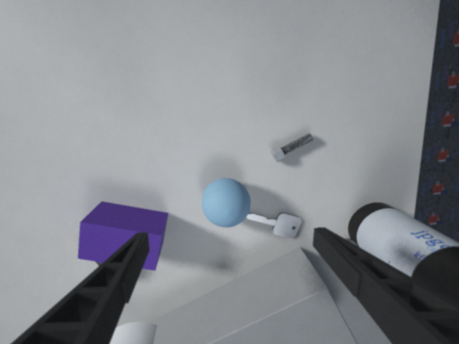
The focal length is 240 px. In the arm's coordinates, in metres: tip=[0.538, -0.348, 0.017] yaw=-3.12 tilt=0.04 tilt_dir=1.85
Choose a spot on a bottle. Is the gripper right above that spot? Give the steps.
Bottle: pixel (414, 250)
Going straight down, the gripper lands at: (222, 196)
Gap right in the picture ≈ 0.136 m
Gap up in the picture ≈ -0.034 m
Picture right, in the arm's axes = (cos(yaw), sin(yaw)) = (cos(-3.12), sin(-3.12)) = (-1.000, -0.022)
Picture up, in the arm's axes = (-sin(yaw), cos(yaw)) = (0.022, -1.000)
Move = gap right · picture right + gap up · picture up = 0.136 · (-1.000, -0.022) + (-0.034) · (0.022, -1.000) = (-0.137, 0.031) m
New position = tip + move = (0.538, -0.348) + (-0.137, 0.031) = (0.401, -0.317) m
Distance to move = √((-0.137)² + 0.031²) = 0.140 m
Lined up (within 0.02 m)? 0.140 ≥ 0.02, so no
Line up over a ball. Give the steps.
Ball: pixel (225, 202)
Going straight down, the gripper lands at: (222, 196)
Gap right in the picture ≈ 0.003 m
Gap up in the picture ≈ -0.004 m
Picture right, in the arm's axes = (cos(yaw), sin(yaw)) = (cos(-3.12), sin(-3.12)) = (-1.000, -0.022)
Picture up, in the arm's axes = (-sin(yaw), cos(yaw)) = (0.022, -1.000)
Move = gap right · picture right + gap up · picture up = 0.003 · (-1.000, -0.022) + (-0.004) · (0.022, -1.000) = (-0.003, 0.004) m
New position = tip + move = (0.538, -0.348) + (-0.003, 0.004) = (0.535, -0.344) m
Distance to move = √((-0.003)² + 0.004²) = 0.005 m
Lined up before moving (within 0.02 m)? 0.005 < 0.02, so yes
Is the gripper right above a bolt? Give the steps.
Bolt: pixel (290, 147)
Going straight down, the gripper lands at: (222, 196)
Gap right in the picture ≈ 0.063 m
Gap up in the picture ≈ 0.033 m
Picture right, in the arm's axes = (cos(yaw), sin(yaw)) = (cos(-3.12), sin(-3.12)) = (-1.000, -0.022)
Picture up, in the arm's axes = (-sin(yaw), cos(yaw)) = (0.022, -1.000)
Move = gap right · picture right + gap up · picture up = 0.063 · (-1.000, -0.022) + 0.033 · (0.022, -1.000) = (-0.062, -0.034) m
New position = tip + move = (0.538, -0.348) + (-0.062, -0.034) = (0.476, -0.382) m
Distance to move = √((-0.062)² + (-0.034)²) = 0.071 m
Lined up (within 0.02 m)? 0.071 ≥ 0.02, so no
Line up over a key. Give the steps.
Key: pixel (280, 223)
Going straight down, the gripper lands at: (222, 196)
Gap right in the picture ≈ 0.060 m
Gap up in the picture ≈ -0.045 m
Picture right, in the arm's axes = (cos(yaw), sin(yaw)) = (cos(-3.12), sin(-3.12)) = (-1.000, -0.022)
Picture up, in the arm's axes = (-sin(yaw), cos(yaw)) = (0.022, -1.000)
Move = gap right · picture right + gap up · picture up = 0.060 · (-1.000, -0.022) + (-0.045) · (0.022, -1.000) = (-0.061, 0.044) m
New position = tip + move = (0.538, -0.348) + (-0.061, 0.044) = (0.477, -0.304) m
Distance to move = √((-0.061)² + 0.044²) = 0.075 m
Lined up before moving (within 0.02 m)? 0.075 ≥ 0.02, so no
